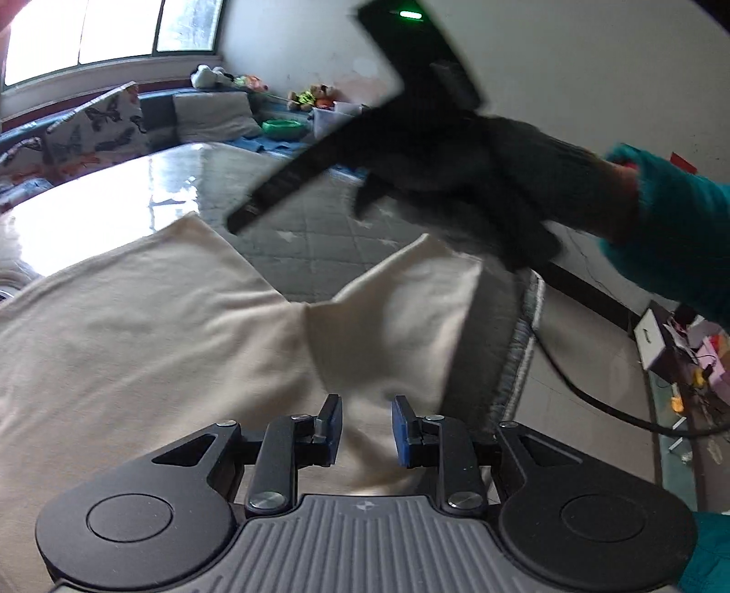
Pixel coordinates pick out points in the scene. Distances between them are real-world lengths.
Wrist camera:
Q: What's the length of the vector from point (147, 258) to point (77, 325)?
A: 9.2 centimetres
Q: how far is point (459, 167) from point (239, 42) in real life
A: 326.4 centimetres
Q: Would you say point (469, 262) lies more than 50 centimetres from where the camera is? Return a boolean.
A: false
